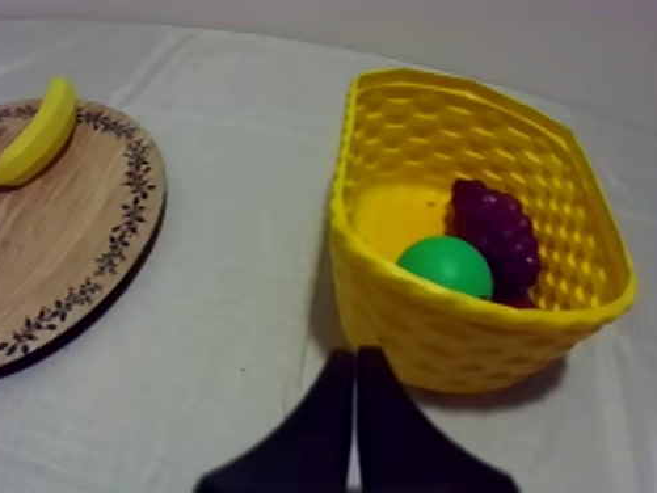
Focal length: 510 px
**Question:** Range to the basket wall at (443,335)? Answer in meters. No need to be exact.
**Answer:** 0.24 metres

**Question:** Of the two, the spot at (223,51) and the banana at (33,130), which is closest to the camera?
**Answer:** the banana at (33,130)

**Question:** Of the spot at (506,366) and the grapes at (496,234), which is a longer way from the camera?
**Answer:** the grapes at (496,234)

**Question:** the spot at (622,71) further from lens than the board at (26,262)
**Answer:** yes

**Question:** 0.6 metres — is the spot at (481,121) closer than that to the camera?
**Answer:** yes

**Question:** in the picture how much farther away the spot at (182,303) is than the spot at (533,369)
Answer in meters. No need to be exact.
**Answer:** 0.05 metres

**Question:** I'd like to know the distance between the banana at (33,130) and the grapes at (496,234). Answer in meters. No need to be exact.
**Answer:** 0.37 metres

